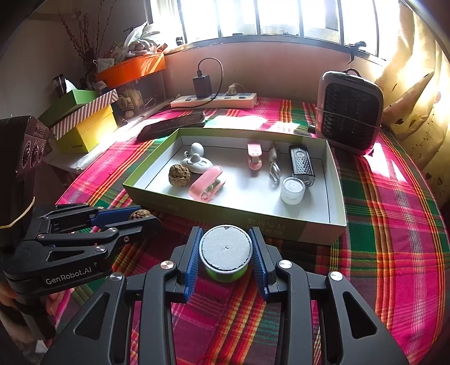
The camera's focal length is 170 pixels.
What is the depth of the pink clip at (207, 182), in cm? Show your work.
Actual size ≈ 2.7 cm
Edges: (200, 176), (217, 191)
Size in pixels = √((217 - 200)² + (191 - 176)²) = 23 px
Distance from the camera = focal length × actual size / size in pixels = 170 × 2.7 / 23 = 20.0 cm
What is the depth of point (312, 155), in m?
0.23
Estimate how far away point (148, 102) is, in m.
0.55
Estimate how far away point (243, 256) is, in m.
0.10
